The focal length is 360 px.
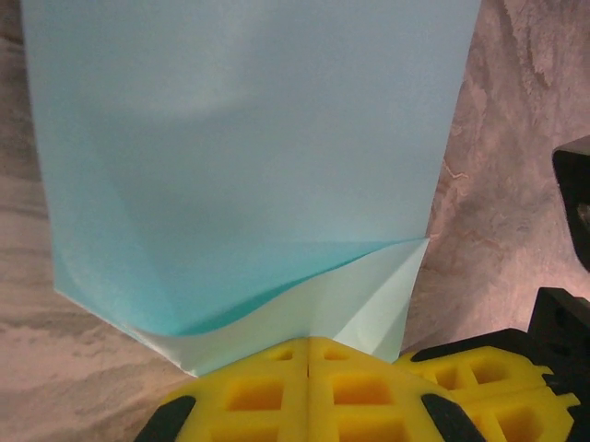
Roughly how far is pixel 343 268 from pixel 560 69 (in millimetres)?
152

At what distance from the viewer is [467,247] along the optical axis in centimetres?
14.5

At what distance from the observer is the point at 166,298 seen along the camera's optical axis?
6.5cm

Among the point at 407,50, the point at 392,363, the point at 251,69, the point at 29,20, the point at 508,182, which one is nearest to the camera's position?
the point at 29,20

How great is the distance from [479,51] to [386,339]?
0.10 metres

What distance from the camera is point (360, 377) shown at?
0.229ft

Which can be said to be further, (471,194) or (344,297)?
(471,194)

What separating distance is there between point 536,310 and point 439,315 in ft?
0.12

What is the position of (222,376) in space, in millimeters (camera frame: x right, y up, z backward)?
(-15, -30, -70)

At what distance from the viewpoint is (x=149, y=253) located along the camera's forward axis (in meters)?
0.06

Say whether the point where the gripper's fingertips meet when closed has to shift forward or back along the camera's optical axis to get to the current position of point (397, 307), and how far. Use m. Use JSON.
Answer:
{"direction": "forward", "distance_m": 0.026}

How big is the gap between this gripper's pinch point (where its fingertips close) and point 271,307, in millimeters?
20

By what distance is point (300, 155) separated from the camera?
0.08 m

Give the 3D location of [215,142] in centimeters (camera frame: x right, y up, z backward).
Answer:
(-1.5, 1.4, -6.4)

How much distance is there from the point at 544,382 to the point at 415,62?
0.10 metres

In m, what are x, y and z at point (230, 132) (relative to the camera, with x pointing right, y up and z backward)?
(-0.012, 0.016, -0.066)

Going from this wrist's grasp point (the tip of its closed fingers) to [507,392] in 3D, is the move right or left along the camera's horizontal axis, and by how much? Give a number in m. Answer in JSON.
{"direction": "right", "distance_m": 0.056}

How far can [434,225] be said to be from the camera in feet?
0.40

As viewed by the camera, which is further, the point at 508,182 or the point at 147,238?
the point at 508,182

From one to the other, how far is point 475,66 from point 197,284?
4.26 inches

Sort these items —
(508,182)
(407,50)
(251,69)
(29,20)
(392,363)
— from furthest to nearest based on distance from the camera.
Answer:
(508,182)
(392,363)
(407,50)
(251,69)
(29,20)

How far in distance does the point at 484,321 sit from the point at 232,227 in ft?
0.53

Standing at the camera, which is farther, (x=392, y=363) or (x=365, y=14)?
(x=392, y=363)

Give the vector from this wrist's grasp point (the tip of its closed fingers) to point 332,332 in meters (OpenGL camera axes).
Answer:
(0.008, 0.004, -0.006)

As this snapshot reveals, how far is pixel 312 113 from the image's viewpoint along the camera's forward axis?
7.7 cm

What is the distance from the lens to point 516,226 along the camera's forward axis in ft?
0.58

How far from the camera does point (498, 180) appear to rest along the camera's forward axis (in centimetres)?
14.9
